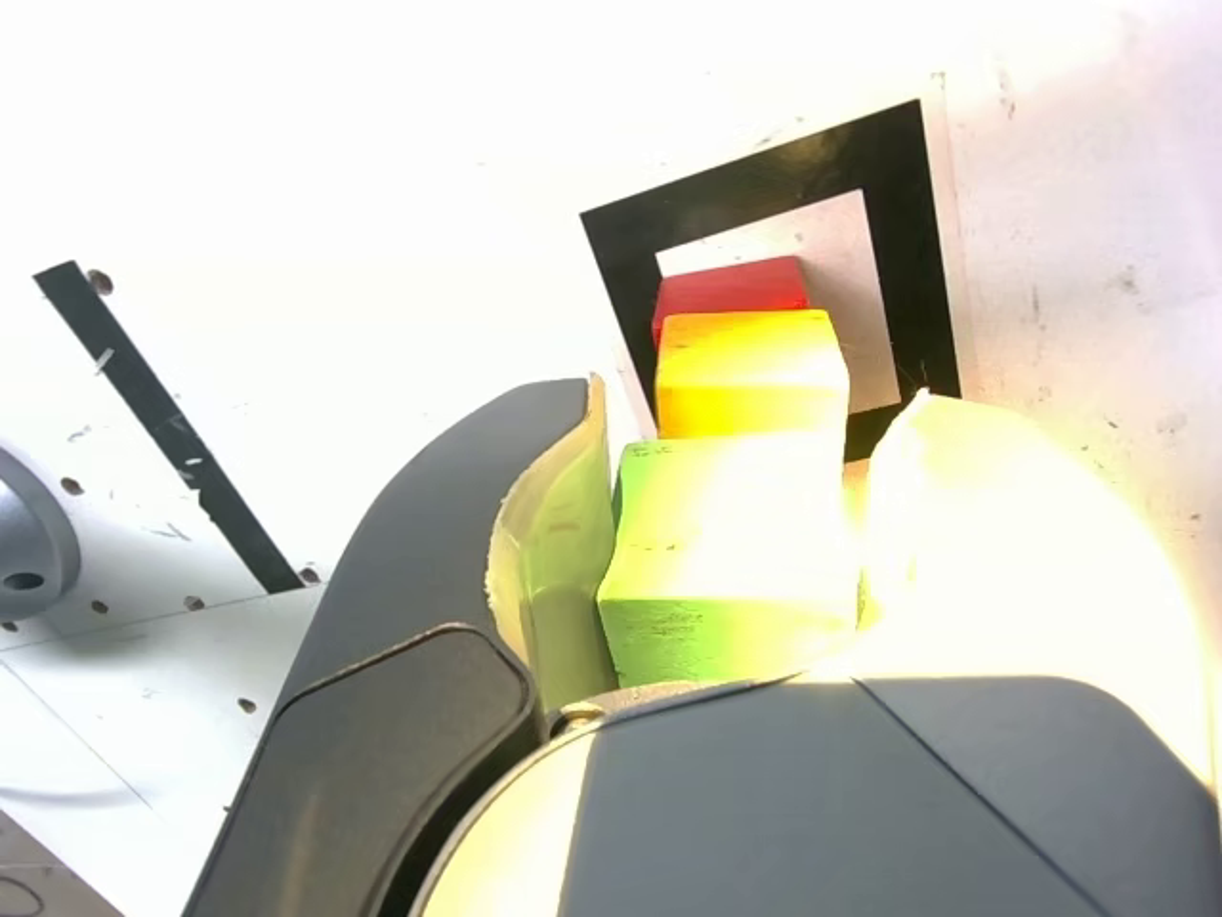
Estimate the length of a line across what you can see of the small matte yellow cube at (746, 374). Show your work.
Actual size ≈ 4.0 cm
Edges: (657, 375), (846, 373)
Size in the image = √((846 - 657)² + (375 - 373)²) = 189 px
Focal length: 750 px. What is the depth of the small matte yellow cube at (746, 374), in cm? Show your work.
Depth = focal length · actual size / size in the image = 750 · 4.0 / 189 = 15.9 cm
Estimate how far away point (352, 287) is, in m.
0.245
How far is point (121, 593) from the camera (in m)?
0.338
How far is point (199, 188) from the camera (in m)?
0.234
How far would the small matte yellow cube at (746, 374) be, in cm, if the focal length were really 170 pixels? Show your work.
Depth = focal length · actual size / size in the image = 170 · 4.0 / 189 = 3.6 cm
